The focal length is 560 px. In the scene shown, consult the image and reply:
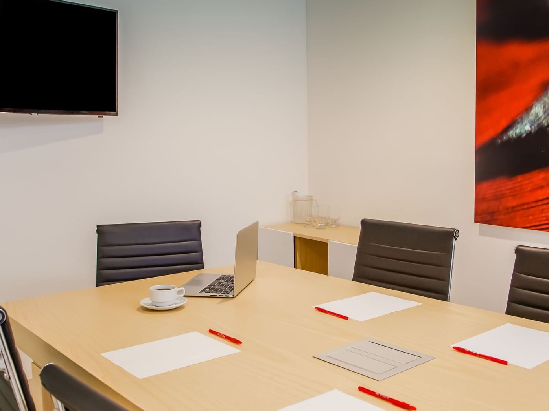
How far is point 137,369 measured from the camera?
1.62 metres

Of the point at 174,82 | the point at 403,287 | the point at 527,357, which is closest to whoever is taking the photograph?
the point at 527,357

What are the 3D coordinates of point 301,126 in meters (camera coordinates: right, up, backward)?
(0.23, 0.67, -4.75)

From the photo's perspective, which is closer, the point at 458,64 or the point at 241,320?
the point at 241,320

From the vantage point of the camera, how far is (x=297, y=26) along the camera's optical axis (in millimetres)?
4667

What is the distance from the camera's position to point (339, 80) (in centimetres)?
445

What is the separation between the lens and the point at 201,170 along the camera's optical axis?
418cm

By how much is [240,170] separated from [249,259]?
1.98 metres

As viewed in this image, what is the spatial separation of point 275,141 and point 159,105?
3.41ft

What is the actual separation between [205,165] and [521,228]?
221 cm

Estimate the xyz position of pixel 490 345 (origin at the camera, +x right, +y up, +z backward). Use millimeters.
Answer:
(667, -433, -1734)

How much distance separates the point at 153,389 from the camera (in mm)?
1491

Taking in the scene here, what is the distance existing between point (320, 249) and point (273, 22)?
1.85 m

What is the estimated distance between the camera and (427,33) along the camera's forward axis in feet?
12.3

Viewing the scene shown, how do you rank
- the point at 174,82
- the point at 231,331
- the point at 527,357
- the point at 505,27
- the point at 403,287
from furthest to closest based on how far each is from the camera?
the point at 174,82
the point at 505,27
the point at 403,287
the point at 231,331
the point at 527,357

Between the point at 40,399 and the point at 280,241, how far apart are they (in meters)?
2.40

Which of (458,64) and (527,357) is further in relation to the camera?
(458,64)

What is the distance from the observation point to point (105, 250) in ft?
9.45

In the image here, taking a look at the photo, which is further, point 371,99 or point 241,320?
point 371,99

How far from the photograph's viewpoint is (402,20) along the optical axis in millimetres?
3909

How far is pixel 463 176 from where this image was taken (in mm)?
3611

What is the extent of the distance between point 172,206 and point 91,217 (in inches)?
23.4

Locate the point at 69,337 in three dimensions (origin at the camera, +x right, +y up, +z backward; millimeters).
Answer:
(-684, -443, -1905)
